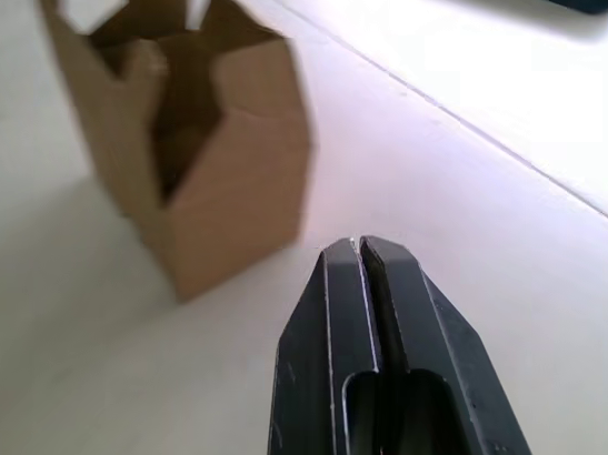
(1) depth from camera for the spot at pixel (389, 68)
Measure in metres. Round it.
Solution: Depth: 0.31 metres.
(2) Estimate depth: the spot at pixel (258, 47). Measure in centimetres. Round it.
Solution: 15 centimetres or so.
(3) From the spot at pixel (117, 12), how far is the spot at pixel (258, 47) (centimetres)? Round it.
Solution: Straight line: 9 centimetres.
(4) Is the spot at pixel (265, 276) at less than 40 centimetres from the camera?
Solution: yes
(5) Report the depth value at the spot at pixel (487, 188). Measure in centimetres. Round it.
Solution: I'd estimate 24 centimetres.
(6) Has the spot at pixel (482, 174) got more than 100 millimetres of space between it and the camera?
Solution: yes
